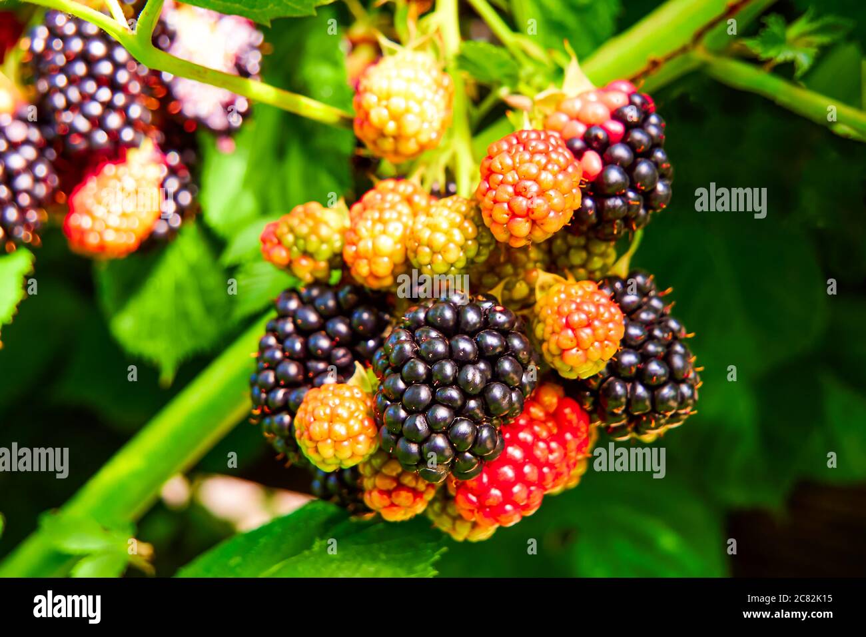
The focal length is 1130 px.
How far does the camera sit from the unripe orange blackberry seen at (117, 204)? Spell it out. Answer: one hundred sixty-six millimetres
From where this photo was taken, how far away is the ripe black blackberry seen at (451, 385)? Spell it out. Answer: one hundred thirty millimetres
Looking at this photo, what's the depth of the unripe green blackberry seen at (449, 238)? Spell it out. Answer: one hundred thirty-three millimetres
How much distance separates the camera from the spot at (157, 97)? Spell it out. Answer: one hundred sixty-eight millimetres
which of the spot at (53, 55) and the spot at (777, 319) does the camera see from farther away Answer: the spot at (777, 319)
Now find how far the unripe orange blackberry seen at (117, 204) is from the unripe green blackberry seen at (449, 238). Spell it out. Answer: fifty-nine millimetres
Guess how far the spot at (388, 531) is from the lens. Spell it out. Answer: one hundred fifty-four millimetres
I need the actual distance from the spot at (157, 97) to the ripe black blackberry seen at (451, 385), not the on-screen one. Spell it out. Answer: seventy millimetres
